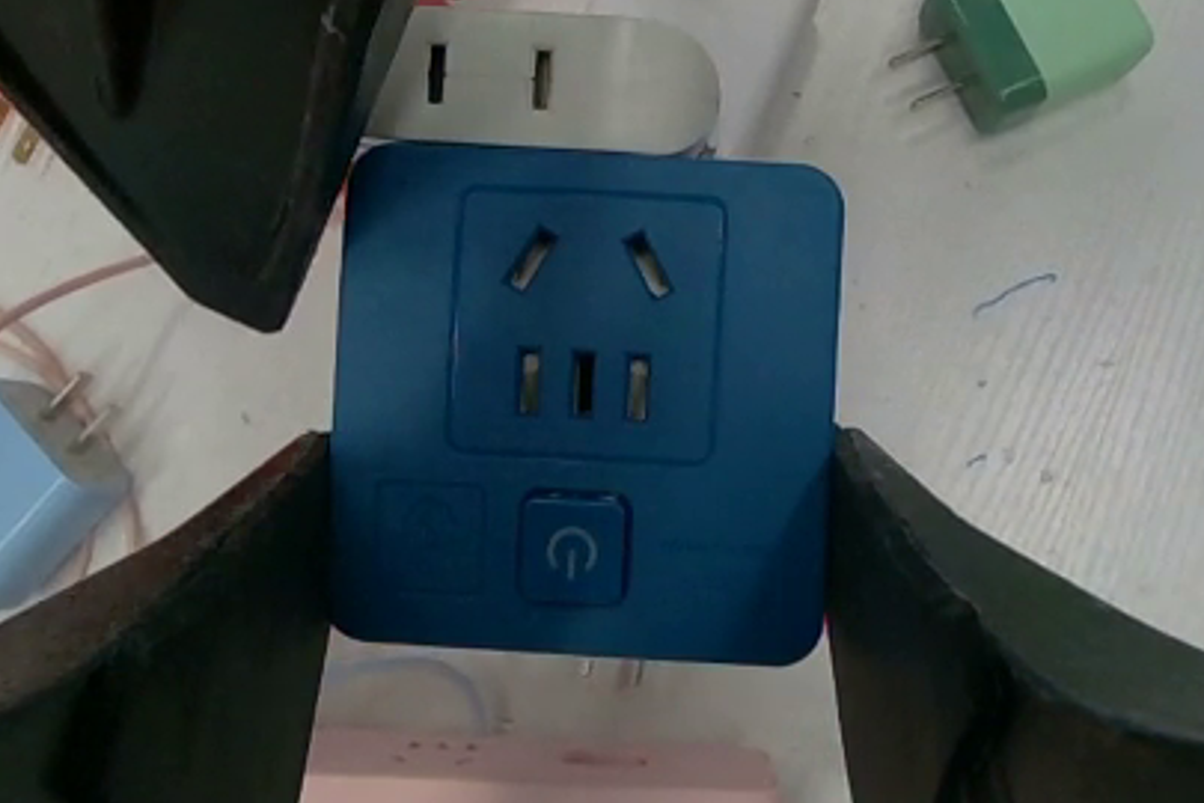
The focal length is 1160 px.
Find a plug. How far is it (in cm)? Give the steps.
Location: (590, 340)
Edges: (569, 651), (598, 155)
Size in pixels = √((598 - 569)² + (651 - 155)²) = 497 px
Real size ≈ 5.7 cm
Depth = focal length × real size / size in pixels = 1160 × 5.7 / 497 = 13.3 cm
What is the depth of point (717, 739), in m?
0.287
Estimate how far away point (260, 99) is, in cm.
11.0
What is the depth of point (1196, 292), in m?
0.299
